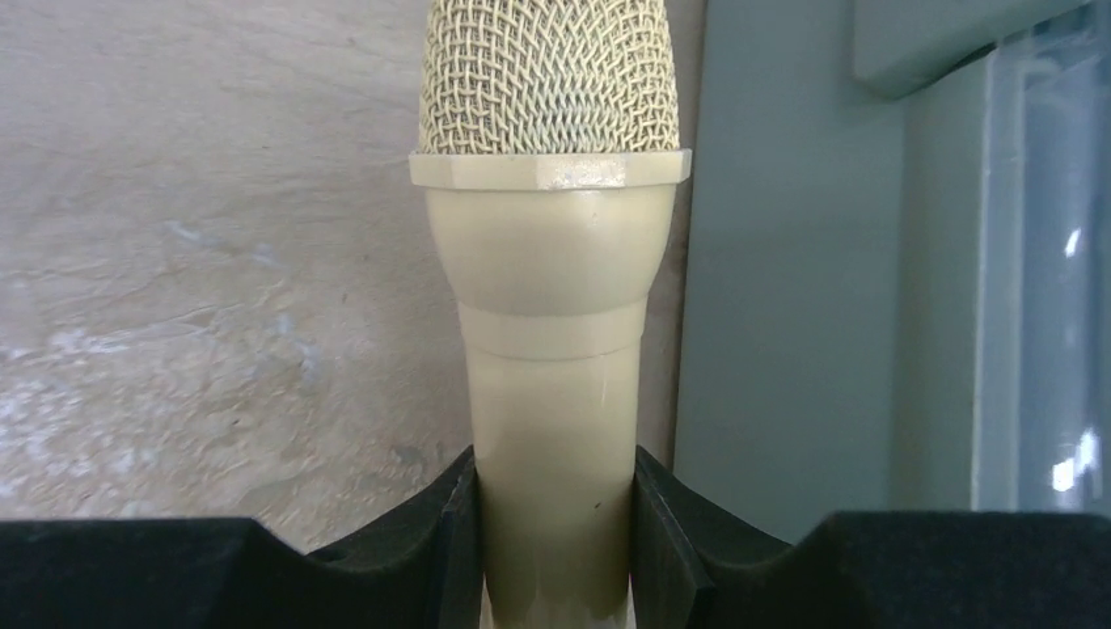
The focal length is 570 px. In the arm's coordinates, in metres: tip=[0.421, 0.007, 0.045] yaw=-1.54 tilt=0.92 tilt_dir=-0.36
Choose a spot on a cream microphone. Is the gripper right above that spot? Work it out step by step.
Cream microphone: pixel (549, 164)
Spot straight below the gripper: (510, 447)
Offset right in the image ≈ -0.032 m (as if seen from straight overhead; perspective puts the point's pixel right of the landing spot)
Offset up in the image ≈ 0.051 m
Image right, in the arm's axes = (cos(yaw), sin(yaw)) = (cos(-1.54), sin(-1.54)) = (0.031, -1.000)
Image up, in the arm's axes = (-sin(yaw), cos(yaw)) = (1.000, 0.031)
Move = offset right × image right + offset up × image up = -0.032 × (0.031, -1.000) + 0.051 × (1.000, 0.031) = (0.050, 0.034) m
Goal = tip + move = (0.421, 0.007) + (0.050, 0.034) = (0.471, 0.041) m
Distance to move = √(0.050² + 0.034²) = 0.060 m
Lined up (within 0.02 m)? 0.060 ≥ 0.02, so no
